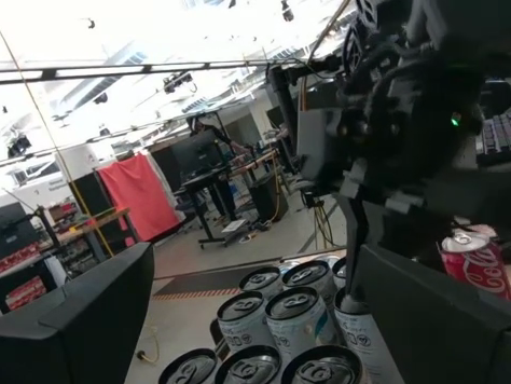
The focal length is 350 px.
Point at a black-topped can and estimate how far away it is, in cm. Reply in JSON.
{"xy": [190, 371], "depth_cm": 29.0}
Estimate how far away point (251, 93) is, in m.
5.372
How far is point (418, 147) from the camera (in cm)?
22.2
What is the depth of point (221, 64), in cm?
482.3
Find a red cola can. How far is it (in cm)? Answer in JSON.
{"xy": [472, 257], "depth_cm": 42.7}
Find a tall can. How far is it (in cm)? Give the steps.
Location: (300, 319)
Endpoints: (271, 333), (327, 310)
Size in the image = √((327 - 271)² + (333 - 310)²) = 61 px
Real size ≈ 5.4 cm
Distance from the camera = focal length · real size / size in the image = 350 · 5.4 / 61 = 31.0 cm
